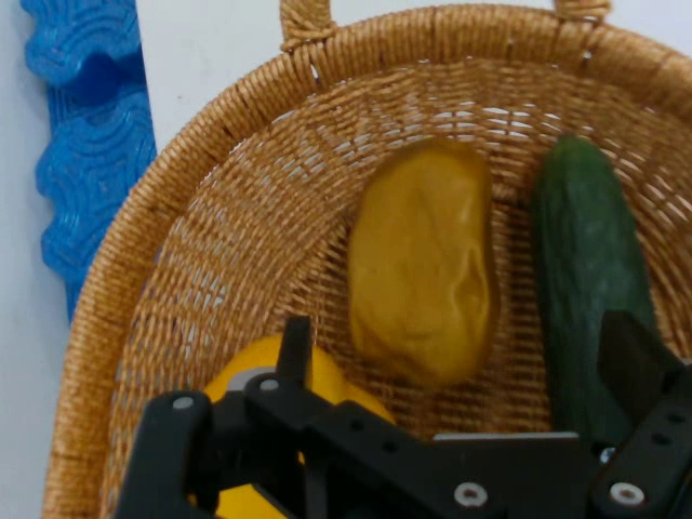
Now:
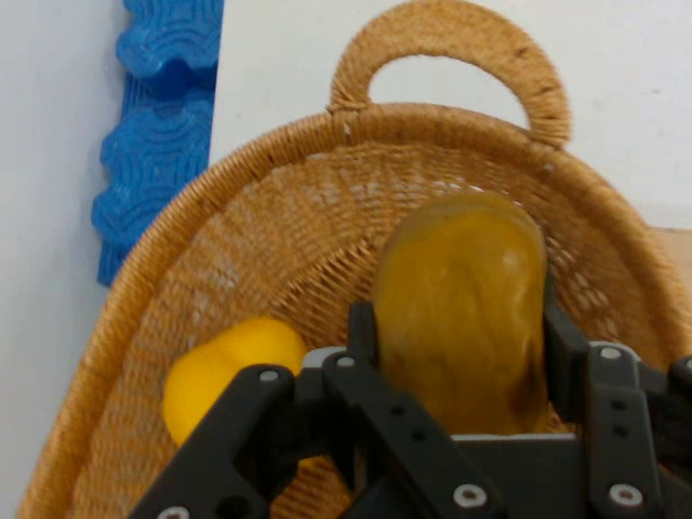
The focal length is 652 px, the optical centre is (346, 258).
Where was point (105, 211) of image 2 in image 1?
[56, 247]
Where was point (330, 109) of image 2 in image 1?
[286, 49]
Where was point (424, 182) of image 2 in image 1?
[424, 118]
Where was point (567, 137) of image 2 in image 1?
[609, 5]
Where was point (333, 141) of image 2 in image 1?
[300, 89]
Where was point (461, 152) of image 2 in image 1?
[465, 65]
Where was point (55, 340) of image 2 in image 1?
[39, 406]
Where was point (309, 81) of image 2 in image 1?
[253, 36]
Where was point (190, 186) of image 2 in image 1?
[135, 191]
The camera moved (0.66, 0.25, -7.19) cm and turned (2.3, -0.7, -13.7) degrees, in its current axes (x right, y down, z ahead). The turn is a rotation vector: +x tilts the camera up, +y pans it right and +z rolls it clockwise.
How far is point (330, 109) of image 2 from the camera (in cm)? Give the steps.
Same point in image 1: (286, 49)
Lens distortion: small
With the camera's turn undone = (286, 49) rotated by (-2.3, 0.7, 13.7) degrees = (342, 70)
Parallax in y = 70 - 109 = -39 px
Pixels from centre = 70 - 258 = -188 px
Depth = (focal length * move down - pixels from centre * move ahead) / parallax = (652 * 0.25 - (-188) * (-7.19)) / (-39) = (163 - 1351.72) / (-39) = -1188.72 / (-39) = 30.5 cm
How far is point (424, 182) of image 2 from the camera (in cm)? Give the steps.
Same point in image 1: (424, 118)
Lens distortion: small
With the camera's turn undone = (424, 118) rotated by (-2.3, 0.7, 13.7) degrees = (459, 168)
Parallax in x = 459 - 424 = 35 px
Pixels from centre = 459 - 346 = 113 px
Depth = (focal length * move right - pixels from centre * move ahead) / parallax = (652 * 0.66 - 113 * (-7.19)) / 35 = (430.32 - (-812.47)) / 35 = 1242.79 / 35 = 35.5 cm
